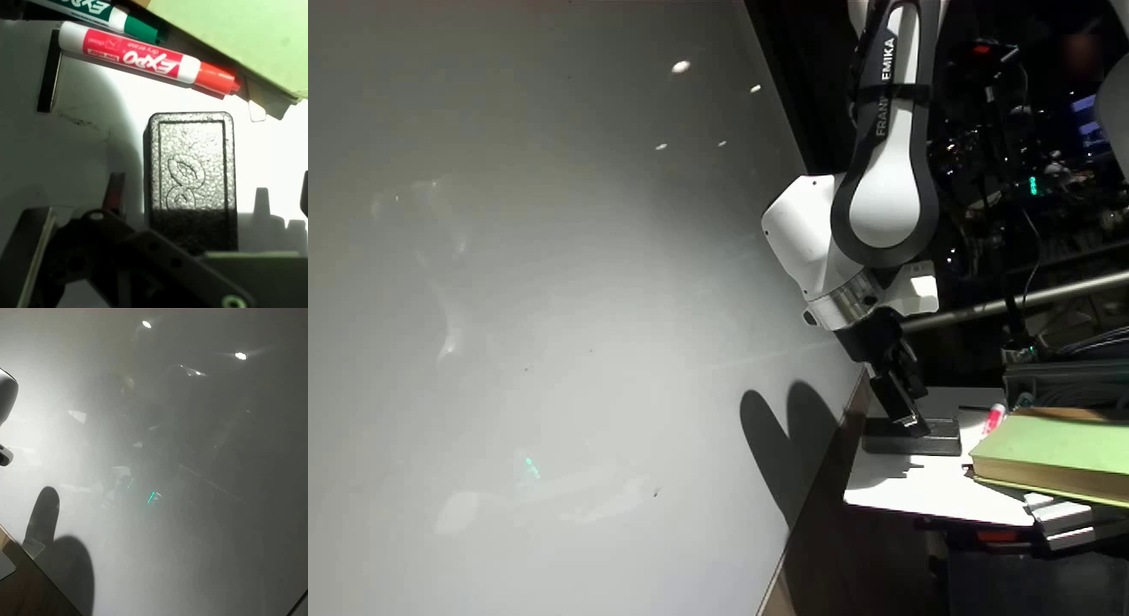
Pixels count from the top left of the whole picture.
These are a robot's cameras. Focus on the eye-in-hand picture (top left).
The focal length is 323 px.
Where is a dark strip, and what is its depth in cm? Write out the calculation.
Pixel: (50, 74)
Edge pixels: (44, 112), (57, 29)
Span in the image = √((57 - 44)² + (112 - 29)²) = 84 px
Actual span ≈ 5.8 cm
Distance = focal length · actual span / span in the image = 323 · 5.8 / 84 = 22.3 cm
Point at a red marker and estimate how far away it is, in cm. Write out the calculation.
Pixel: (140, 54)
Edge pixels: (58, 33), (237, 83)
Span in the image = √((237 - 58)² + (83 - 33)²) = 186 px
Actual span ≈ 11.9 cm
Distance = focal length · actual span / span in the image = 323 · 11.9 / 186 = 20.7 cm
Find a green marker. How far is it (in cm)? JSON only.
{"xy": [87, 10], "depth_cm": 20.4}
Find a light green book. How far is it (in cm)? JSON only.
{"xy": [255, 30], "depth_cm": 17.9}
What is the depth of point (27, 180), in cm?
23.0
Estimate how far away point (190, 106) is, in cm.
21.6
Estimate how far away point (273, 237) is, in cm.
21.3
